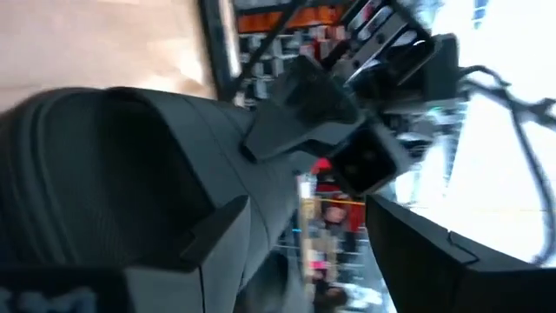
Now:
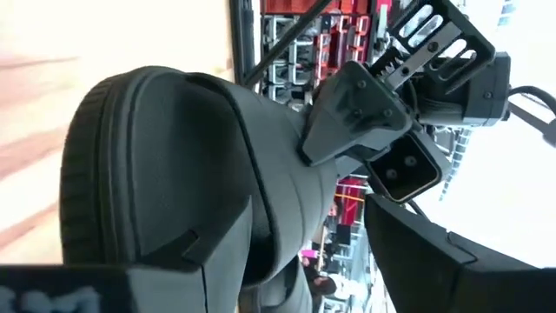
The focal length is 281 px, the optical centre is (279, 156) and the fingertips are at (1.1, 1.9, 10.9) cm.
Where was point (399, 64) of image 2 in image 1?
[350, 57]
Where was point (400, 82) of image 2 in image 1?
[352, 74]
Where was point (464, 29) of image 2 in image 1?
[408, 20]
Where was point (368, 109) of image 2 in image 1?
[320, 102]
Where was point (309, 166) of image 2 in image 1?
[255, 163]
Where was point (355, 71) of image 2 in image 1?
[305, 65]
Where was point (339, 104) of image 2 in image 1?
[289, 98]
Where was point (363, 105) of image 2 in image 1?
[315, 99]
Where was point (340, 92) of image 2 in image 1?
[291, 86]
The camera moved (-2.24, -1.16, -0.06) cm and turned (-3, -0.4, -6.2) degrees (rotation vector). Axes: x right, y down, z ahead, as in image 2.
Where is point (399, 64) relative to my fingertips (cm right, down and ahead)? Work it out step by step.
Same point in image 1: (350, 57)
Lens distortion: small
Corrected for the turn = (350, 57) rotated by (3, 0.4, 6.2) degrees = (365, 49)
Disparity in x = 365 - 399 = -34 px
Pixels from centre = 365 - 279 = 86 px
Depth = (focal length * move right - pixels from centre * move ahead) / disparity = (281 * (-2.24) - 86 * (-0.06)) / (-34) = (-629.44 - (-5.16)) / (-34) = -624.28 / (-34) = 18.4 cm
Right of the camera = (x - centre x) * depth / focal length = (399 - 279) * 18.4 / 281 = 7.9 cm
Down from the camera = (y - centre y) * depth / focal length = (64 - 156) * 18.4 / 281 = -6.0 cm
Offset = (right, down, depth) - fingertips = (7.9, -6.0, 18.4) - (1.1, 1.9, 10.9) = (6.8, -7.9, 7.5) cm
If I closed now, would that point be between the fingertips? no
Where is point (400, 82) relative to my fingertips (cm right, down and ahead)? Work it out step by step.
Same point in image 1: (352, 74)
Lens distortion: small
Corrected for the turn = (352, 74) rotated by (3, 0.4, 6.2) degrees = (365, 66)
Disparity in x = 365 - 400 = -35 px
Pixels from centre = 365 - 279 = 86 px
Depth = (focal length * move right - pixels from centre * move ahead) / disparity = (281 * (-2.24) - 86 * (-0.06)) / (-35) = (-629.44 - (-5.16)) / (-35) = -624.28 / (-35) = 17.8 cm
Right of the camera ~ 7.8 cm
Down from the camera ~ -4.8 cm
Offset = (right, down, depth) - fingertips = (7.8, -4.8, 17.8) - (1.1, 1.9, 10.9) = (6.7, -6.7, 6.9) cm
If I closed now, would that point be between the fingertips? no
